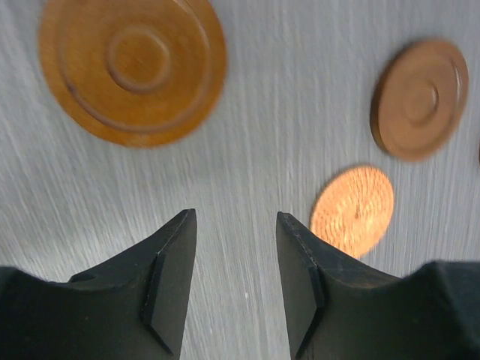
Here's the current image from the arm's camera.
(1) Where would you grab the rimmed brown coaster at (x=133, y=59), its right or left side, to pull it out toward the nearest side edge of the image?
Solution: left
(2) If arms enter from the left and right edges of the photo and the nearer arm always does the grasp, should the right arm take the rimmed brown coaster at (x=133, y=59)?
Solution: no
